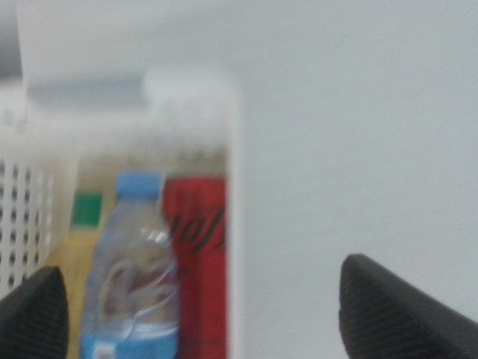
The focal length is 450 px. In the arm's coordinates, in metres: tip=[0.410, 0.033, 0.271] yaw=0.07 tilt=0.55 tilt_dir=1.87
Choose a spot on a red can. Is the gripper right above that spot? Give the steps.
Red can: at (200, 250)
Going straight down, the gripper lands at: (246, 268)
Gap right in the picture ≈ -0.027 m
Gap up in the picture ≈ 0.015 m
Picture right, in the arm's axes = (cos(yaw), sin(yaw)) = (cos(0.07), sin(0.07)) = (0.998, 0.070)
Picture up, in the arm's axes = (-sin(yaw), cos(yaw)) = (-0.070, 0.998)
Move = gap right × picture right + gap up × picture up = -0.027 × (0.998, 0.070) + 0.015 × (-0.070, 0.998) = (-0.028, 0.013) m
New position = tip + move = (0.410, 0.033) + (-0.028, 0.013) = (0.382, 0.046) m
Length of the move = √((-0.028)² + 0.013²) = 0.031 m
Lined up (within 0.02 m)? 0.031 ≥ 0.02, so no
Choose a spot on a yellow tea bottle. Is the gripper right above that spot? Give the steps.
Yellow tea bottle: at (81, 234)
Going straight down, the gripper lands at: (246, 268)
Gap right in the picture ≈ -0.123 m
Gap up in the picture ≈ 0.031 m
Picture right, in the arm's axes = (cos(yaw), sin(yaw)) = (cos(0.07), sin(0.07)) = (0.998, 0.070)
Picture up, in the arm's axes = (-sin(yaw), cos(yaw)) = (-0.070, 0.998)
Move = gap right × picture right + gap up × picture up = -0.123 × (0.998, 0.070) + 0.031 × (-0.070, 0.998) = (-0.125, 0.022) m
New position = tip + move = (0.410, 0.033) + (-0.125, 0.022) = (0.285, 0.055) m
Length of the move = √((-0.125)² + 0.022²) = 0.127 m
Lined up (within 0.02 m)? 0.127 ≥ 0.02, so no
